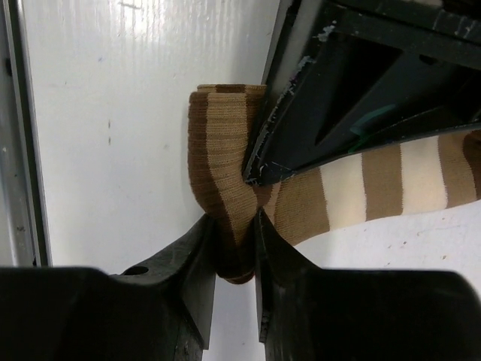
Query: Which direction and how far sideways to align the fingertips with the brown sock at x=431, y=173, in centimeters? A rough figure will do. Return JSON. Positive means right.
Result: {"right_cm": 10}
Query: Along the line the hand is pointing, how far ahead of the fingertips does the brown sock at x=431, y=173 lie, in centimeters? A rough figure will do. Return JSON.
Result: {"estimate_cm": 2}
